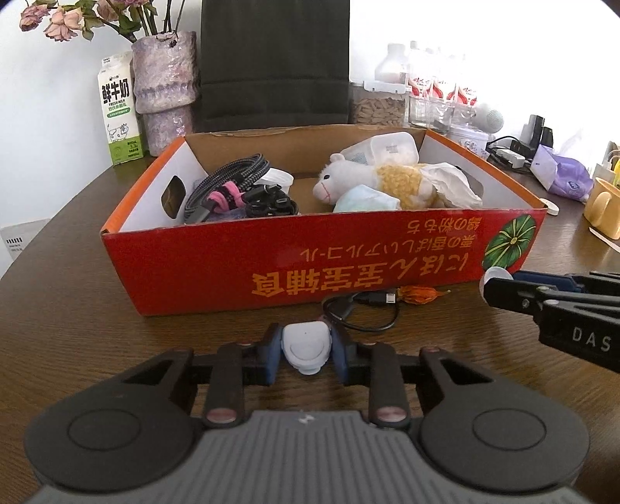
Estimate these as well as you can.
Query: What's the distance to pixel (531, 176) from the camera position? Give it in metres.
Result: 0.47 m
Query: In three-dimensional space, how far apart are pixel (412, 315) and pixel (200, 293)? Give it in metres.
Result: 0.14 m
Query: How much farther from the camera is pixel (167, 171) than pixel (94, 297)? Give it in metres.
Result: 0.05 m
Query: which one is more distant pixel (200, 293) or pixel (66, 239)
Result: pixel (66, 239)
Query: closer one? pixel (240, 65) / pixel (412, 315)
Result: pixel (412, 315)
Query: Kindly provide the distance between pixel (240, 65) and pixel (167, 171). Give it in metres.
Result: 0.29 m
